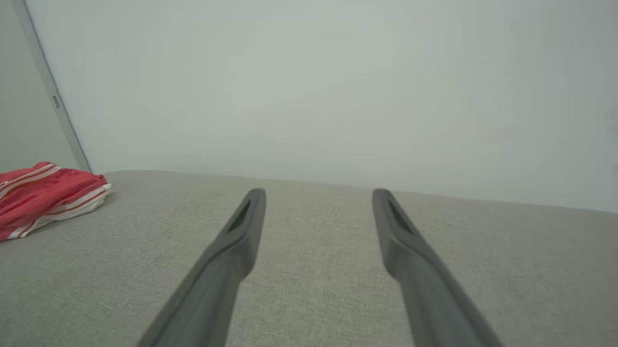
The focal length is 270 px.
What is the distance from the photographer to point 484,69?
47.6 centimetres

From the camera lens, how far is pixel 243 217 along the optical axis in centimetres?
9.3

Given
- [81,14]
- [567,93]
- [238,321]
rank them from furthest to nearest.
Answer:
[81,14], [567,93], [238,321]

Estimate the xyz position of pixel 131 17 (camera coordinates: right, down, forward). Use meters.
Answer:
(-0.440, -0.388, 0.671)

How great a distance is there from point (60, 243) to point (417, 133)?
24.68 inches

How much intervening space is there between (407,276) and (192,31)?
73.0 centimetres

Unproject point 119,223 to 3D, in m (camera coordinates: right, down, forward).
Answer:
(-0.282, 0.074, 0.400)

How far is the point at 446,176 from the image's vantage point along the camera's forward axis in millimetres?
575

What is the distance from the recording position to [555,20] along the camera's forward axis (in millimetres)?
416

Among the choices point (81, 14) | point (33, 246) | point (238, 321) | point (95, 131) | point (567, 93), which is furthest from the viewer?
point (95, 131)

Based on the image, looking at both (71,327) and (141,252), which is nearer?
(71,327)

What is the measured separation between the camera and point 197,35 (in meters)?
0.634

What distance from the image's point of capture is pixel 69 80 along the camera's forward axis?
83.3cm

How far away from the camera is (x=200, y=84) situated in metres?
0.685

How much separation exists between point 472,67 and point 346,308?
0.477 meters

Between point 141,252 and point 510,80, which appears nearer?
point 141,252

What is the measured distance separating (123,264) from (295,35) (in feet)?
1.650

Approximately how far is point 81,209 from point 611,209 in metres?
0.963

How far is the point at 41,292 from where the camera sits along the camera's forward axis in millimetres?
284

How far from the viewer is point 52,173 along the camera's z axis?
0.430m

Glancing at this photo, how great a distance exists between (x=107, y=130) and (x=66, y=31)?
0.293 metres

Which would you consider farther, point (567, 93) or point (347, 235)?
point (567, 93)

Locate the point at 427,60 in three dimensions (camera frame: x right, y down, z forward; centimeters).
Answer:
(22.2, -21.3, 50.2)
